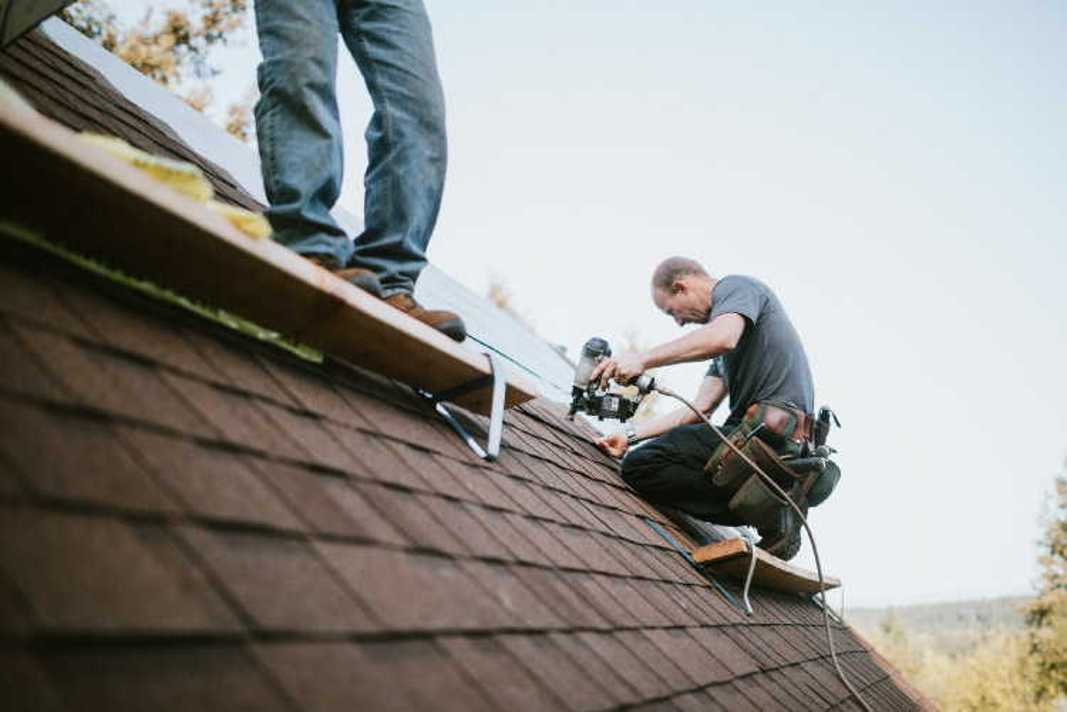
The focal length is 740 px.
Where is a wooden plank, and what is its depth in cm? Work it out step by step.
Pixel: (764, 567)
Opposite edges: (693, 550), (837, 587)
Span in pixels = sqrt((837 - 693)^2 + (587 - 550)^2) = 149 px
True span: about 55.7 cm
Depth = focal length * true span / span in pixels = 740 * 55.7 / 149 = 276.6 cm
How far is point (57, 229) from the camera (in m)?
1.336
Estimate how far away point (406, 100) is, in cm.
202.2
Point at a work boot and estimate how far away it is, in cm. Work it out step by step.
Pixel: (430, 316)
Opposite edges: (387, 296), (465, 333)
Span in pixels = sqrt((465 - 387)^2 + (333 - 296)^2) = 86 px
True span: about 21.8 cm
Depth = focal length * true span / span in pixels = 740 * 21.8 / 86 = 187.6 cm
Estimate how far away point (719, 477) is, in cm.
296.4
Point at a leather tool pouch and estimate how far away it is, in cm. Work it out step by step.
Pixel: (749, 480)
Opposite edges: (731, 433), (773, 520)
Span in pixels = sqrt((773 - 731)^2 + (520 - 433)^2) = 97 px
True span: about 38.1 cm
Depth = focal length * true span / span in pixels = 740 * 38.1 / 97 = 290.7 cm
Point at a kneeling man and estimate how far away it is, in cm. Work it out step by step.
Pixel: (736, 372)
Opposite edges: (710, 520), (722, 278)
Span in pixels = sqrt((722 - 710)^2 + (520 - 278)^2) = 242 px
True span: about 101.4 cm
Depth = focal length * true span / span in pixels = 740 * 101.4 / 242 = 310.1 cm
